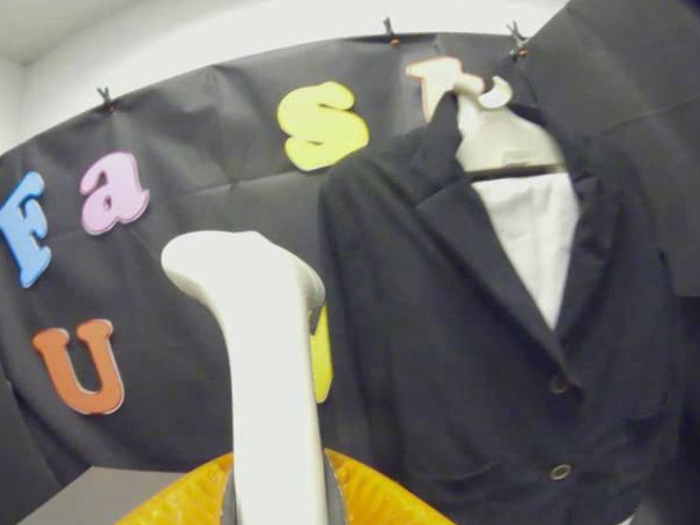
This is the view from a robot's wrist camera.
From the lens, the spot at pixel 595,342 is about 31.1 centimeters away.
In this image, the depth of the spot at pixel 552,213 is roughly 34.8 centimeters.
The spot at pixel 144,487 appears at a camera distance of 43.7 centimeters.
